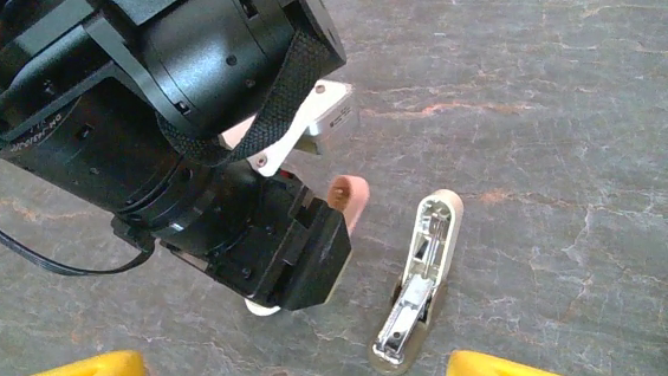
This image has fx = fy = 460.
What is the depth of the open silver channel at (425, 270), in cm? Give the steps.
Physical size ≈ 11.2 cm
Edges: (388, 375), (453, 193)
Size in the image = √((453 - 388)² + (375 - 193)²) = 193 px
Distance from the camera = focal length · physical size / size in the image = 460 · 11.2 / 193 = 26.7 cm
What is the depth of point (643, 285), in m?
0.271
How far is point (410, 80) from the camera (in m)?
0.449
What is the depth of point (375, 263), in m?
0.326
